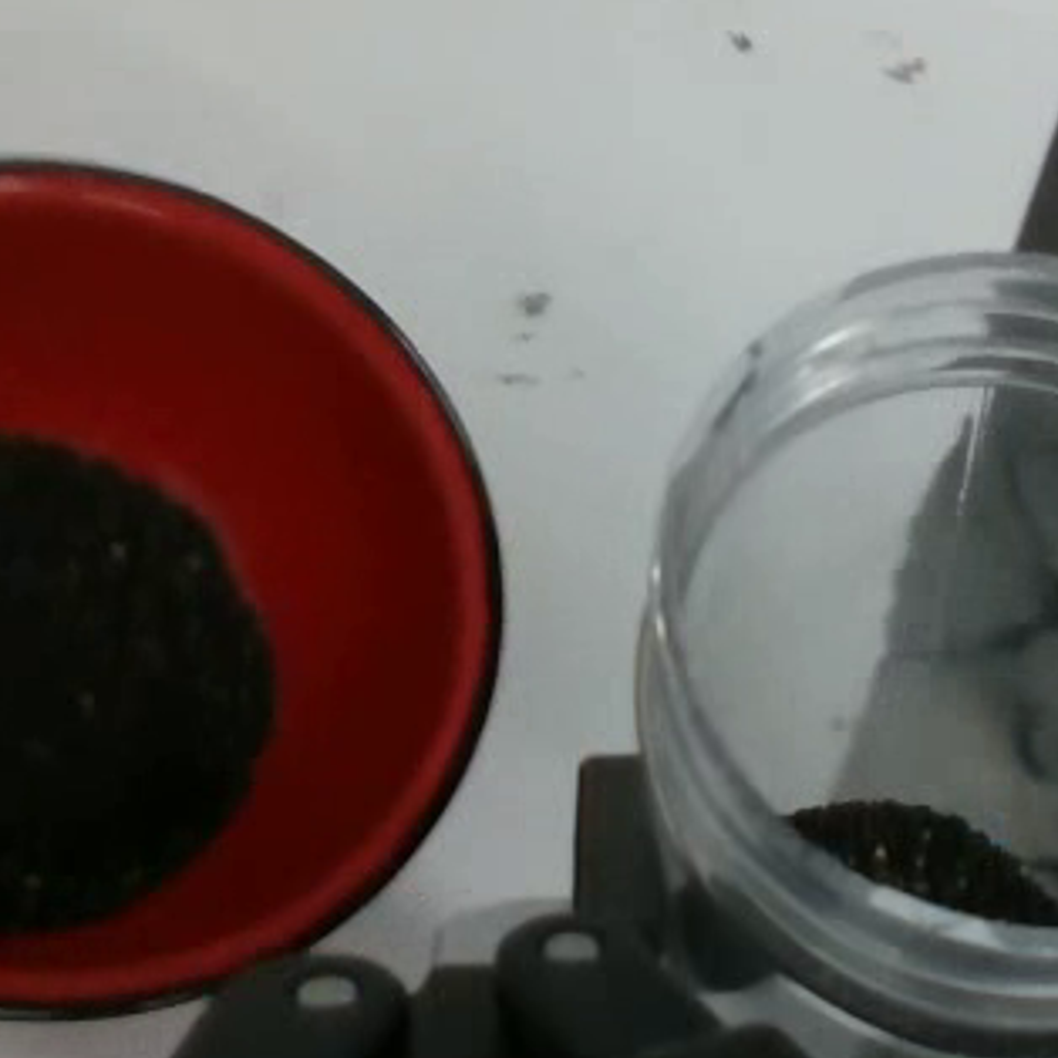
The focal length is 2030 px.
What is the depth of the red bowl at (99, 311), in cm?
36.5
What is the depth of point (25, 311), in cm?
39.0
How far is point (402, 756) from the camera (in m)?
0.368
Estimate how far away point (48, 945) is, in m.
0.358
